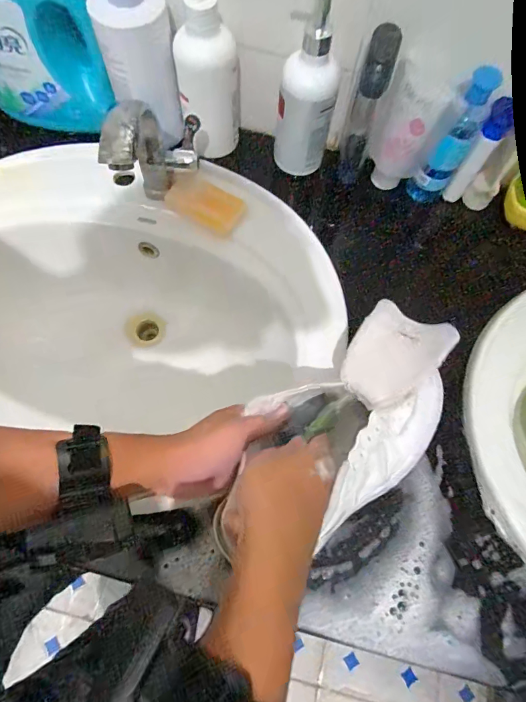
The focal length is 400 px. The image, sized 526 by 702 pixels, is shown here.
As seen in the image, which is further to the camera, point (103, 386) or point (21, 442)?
point (103, 386)

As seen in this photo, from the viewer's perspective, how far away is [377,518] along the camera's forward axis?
1.361ft

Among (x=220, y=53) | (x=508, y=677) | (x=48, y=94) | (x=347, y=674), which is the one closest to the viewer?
(x=508, y=677)

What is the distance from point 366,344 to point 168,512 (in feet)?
0.860

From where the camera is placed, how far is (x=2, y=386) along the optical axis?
0.540m

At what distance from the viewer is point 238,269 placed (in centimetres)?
53.0

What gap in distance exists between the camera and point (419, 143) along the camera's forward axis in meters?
0.472

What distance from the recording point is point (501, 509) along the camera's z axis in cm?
42.1

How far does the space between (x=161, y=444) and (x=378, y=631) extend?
27.6 centimetres

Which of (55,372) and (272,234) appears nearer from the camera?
(272,234)

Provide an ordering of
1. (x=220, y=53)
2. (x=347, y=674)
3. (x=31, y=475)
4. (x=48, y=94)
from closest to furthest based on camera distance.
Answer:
(x=31, y=475) → (x=220, y=53) → (x=48, y=94) → (x=347, y=674)

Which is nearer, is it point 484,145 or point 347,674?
point 484,145

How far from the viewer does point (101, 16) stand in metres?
0.412

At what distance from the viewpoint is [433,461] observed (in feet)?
1.416

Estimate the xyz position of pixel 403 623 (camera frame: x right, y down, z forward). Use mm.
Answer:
(135, 262, 384)

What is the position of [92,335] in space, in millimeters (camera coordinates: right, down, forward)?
(-248, -23, 580)

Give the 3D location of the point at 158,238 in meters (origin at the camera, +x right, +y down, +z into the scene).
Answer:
(-0.139, -0.150, 0.530)

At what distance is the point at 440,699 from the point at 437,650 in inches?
35.36

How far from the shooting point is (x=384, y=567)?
0.399m

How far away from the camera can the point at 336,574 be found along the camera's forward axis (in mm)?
397

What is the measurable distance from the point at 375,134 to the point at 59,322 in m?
0.497

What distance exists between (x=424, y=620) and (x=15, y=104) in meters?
0.776

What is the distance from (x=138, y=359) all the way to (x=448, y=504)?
1.455ft
